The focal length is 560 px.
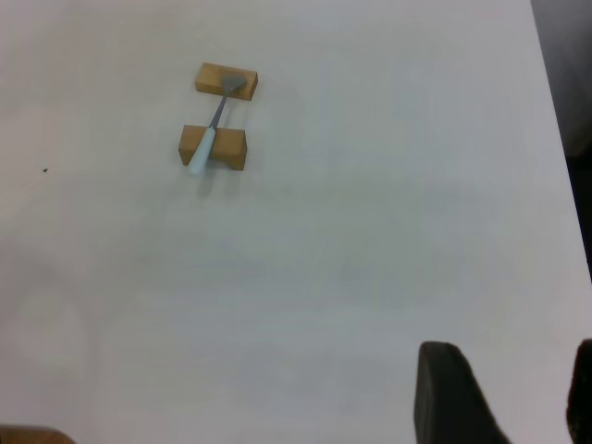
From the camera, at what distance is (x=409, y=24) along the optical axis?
2.212ft

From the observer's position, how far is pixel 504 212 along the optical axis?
0.548m

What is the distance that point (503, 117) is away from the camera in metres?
0.606

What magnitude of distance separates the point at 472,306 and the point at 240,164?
0.836ft

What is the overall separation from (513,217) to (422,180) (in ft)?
0.305

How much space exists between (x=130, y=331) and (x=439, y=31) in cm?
48.4

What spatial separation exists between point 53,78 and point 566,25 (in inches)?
32.06

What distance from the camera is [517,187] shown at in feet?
1.846

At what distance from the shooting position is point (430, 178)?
566 millimetres

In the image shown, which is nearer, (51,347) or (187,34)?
(51,347)

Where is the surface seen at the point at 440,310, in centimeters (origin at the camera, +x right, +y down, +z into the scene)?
(13.2, 7.4, 49.8)

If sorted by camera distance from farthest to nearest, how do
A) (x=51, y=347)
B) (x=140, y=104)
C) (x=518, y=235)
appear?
(x=140, y=104) → (x=518, y=235) → (x=51, y=347)

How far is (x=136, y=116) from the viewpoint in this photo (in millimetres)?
599

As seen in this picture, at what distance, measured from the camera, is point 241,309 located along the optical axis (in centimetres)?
49.6

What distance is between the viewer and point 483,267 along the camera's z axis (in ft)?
1.703

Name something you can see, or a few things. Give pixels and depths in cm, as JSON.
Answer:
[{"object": "blue spoon", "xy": [211, 139], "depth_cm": 54.4}]

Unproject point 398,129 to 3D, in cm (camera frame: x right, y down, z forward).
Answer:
(11.3, -10.3, 59.6)

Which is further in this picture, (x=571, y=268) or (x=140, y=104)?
(x=140, y=104)
